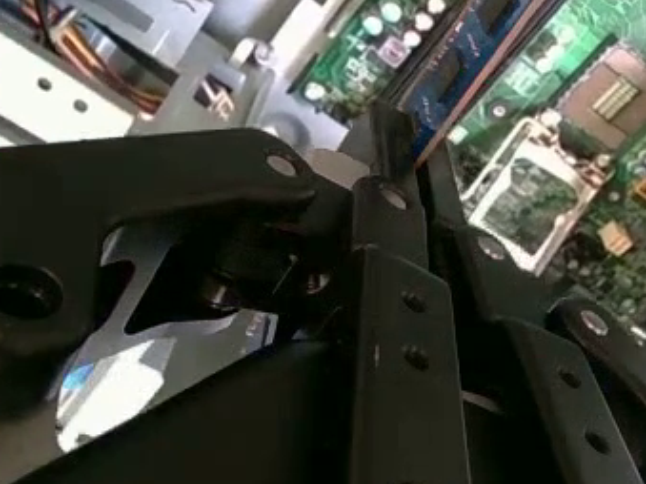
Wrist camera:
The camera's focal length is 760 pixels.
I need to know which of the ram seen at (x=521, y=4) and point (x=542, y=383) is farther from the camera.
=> The ram seen at (x=521, y=4).
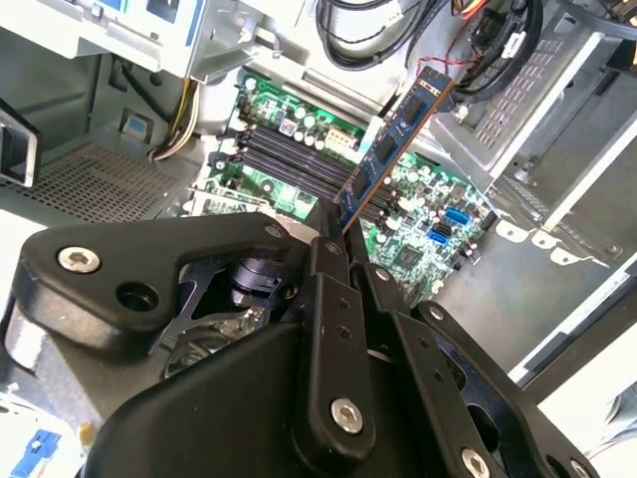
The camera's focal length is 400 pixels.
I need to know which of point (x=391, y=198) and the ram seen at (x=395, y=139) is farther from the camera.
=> Point (x=391, y=198).
